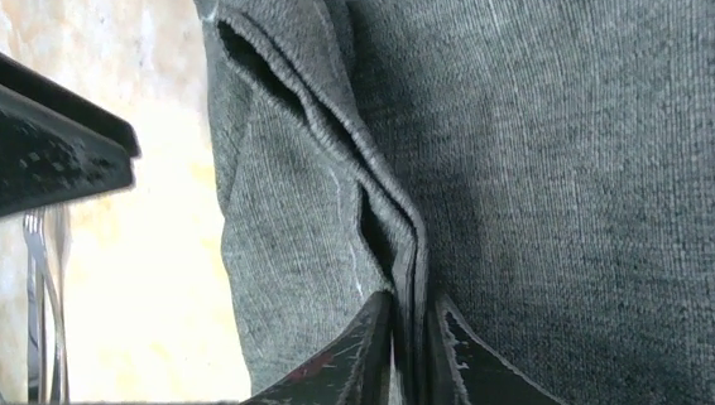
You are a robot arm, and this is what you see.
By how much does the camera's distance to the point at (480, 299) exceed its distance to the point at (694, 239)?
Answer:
The distance from the camera to the point at (480, 299) minus the distance to the point at (694, 239) comes out to 3.4 centimetres.
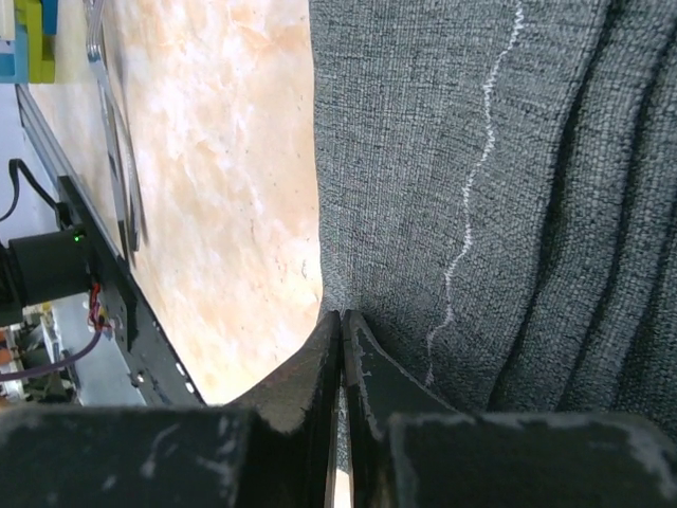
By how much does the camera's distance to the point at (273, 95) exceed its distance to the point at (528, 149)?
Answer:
The distance from the camera to the point at (273, 95) minus the distance to the point at (528, 149) comes out to 8.2 centimetres.
